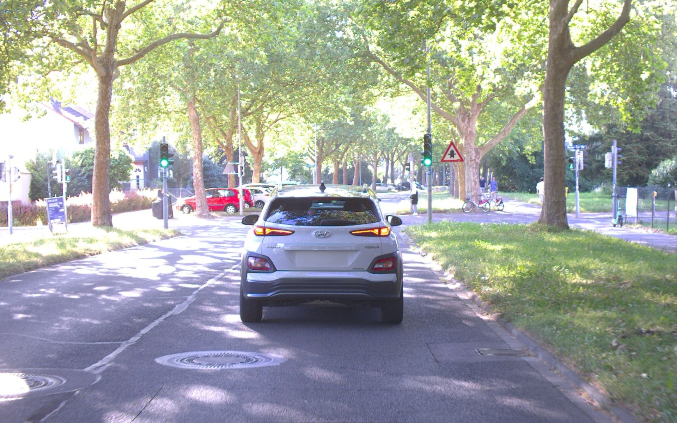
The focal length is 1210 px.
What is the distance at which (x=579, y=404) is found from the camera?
872cm

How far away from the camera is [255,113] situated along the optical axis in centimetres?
7468

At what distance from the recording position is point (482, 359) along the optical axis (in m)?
11.0

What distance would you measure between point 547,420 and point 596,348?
228cm

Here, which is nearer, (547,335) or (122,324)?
(547,335)

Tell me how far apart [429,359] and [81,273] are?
11782 mm

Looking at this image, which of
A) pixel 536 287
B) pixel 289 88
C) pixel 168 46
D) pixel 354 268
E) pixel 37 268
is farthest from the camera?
pixel 289 88

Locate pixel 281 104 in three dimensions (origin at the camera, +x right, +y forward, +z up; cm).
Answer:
(-352, 7820, 663)

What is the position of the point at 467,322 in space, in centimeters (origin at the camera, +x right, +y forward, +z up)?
(151, 1391, -132)

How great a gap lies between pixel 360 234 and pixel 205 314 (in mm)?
2656

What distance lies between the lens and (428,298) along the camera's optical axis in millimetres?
16703

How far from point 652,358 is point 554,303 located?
14.6 feet

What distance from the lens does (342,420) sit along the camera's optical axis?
8049 millimetres

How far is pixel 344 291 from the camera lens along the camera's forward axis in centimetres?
1271

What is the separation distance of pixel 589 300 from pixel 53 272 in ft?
36.5

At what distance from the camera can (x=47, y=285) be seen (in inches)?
741

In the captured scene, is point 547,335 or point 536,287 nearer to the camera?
point 547,335

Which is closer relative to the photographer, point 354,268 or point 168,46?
point 354,268

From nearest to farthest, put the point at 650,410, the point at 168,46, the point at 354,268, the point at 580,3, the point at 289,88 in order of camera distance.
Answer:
the point at 650,410 → the point at 354,268 → the point at 580,3 → the point at 168,46 → the point at 289,88

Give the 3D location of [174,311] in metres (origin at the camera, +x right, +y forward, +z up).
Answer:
(-2.02, 15.06, -1.29)

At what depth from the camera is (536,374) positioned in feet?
33.2

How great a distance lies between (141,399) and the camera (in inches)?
343

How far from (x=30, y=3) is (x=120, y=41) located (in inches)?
457
